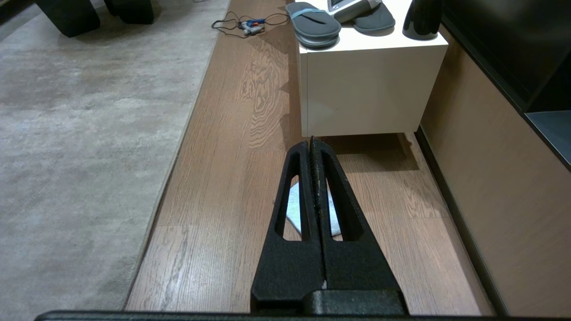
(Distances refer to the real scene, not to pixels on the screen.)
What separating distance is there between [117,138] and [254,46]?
885 millimetres

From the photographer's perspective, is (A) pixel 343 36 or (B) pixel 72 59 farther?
(B) pixel 72 59

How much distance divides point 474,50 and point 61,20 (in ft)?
7.111

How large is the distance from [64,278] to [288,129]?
0.842 metres

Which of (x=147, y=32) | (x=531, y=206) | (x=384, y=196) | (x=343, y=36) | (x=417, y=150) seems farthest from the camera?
(x=147, y=32)

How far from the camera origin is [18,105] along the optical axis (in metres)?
1.334

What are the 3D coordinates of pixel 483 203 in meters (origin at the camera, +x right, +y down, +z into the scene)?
(0.490, 0.113, 0.694)

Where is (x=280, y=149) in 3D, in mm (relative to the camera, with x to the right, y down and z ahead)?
(-14, -33, 1068)

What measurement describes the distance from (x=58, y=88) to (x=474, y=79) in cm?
176.5

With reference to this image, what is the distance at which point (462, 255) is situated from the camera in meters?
0.755

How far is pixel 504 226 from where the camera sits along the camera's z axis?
2.050 ft

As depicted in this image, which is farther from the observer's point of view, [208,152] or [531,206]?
[208,152]

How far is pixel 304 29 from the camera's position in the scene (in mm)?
748

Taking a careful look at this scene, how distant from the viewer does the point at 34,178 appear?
1.026 m

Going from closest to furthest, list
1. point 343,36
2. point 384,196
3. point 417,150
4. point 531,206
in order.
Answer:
point 531,206, point 343,36, point 384,196, point 417,150

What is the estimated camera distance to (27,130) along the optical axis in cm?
120.8

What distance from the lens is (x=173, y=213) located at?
0.899 meters

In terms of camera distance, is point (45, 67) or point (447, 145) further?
point (45, 67)

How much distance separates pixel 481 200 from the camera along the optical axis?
0.701 meters

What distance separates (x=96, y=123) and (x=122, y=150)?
244 millimetres

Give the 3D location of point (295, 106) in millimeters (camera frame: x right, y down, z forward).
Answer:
(48, -222, 1238)

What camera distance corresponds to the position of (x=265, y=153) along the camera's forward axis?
1055 mm

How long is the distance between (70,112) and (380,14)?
1341 mm
